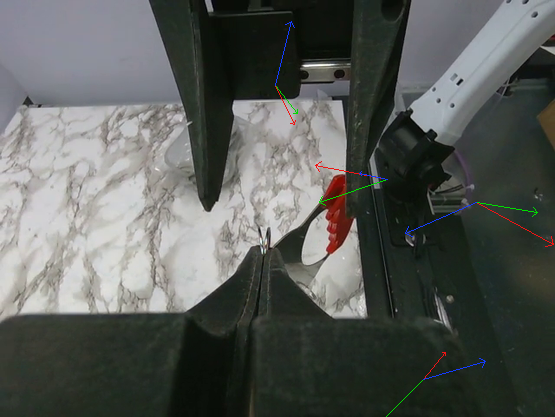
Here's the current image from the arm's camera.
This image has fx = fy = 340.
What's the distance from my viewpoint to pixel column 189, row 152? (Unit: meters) 0.561 m.
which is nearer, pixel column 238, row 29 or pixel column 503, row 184 Pixel column 238, row 29.
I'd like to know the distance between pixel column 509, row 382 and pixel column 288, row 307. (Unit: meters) 0.456 m.
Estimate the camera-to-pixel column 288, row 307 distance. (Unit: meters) 0.083 m.
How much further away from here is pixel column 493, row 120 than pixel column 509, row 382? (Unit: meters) 0.246 m.
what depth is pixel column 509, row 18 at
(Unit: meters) 0.355 m.
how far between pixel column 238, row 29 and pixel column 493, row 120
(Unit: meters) 0.657 m.
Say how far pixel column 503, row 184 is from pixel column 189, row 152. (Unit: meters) 0.526 m.
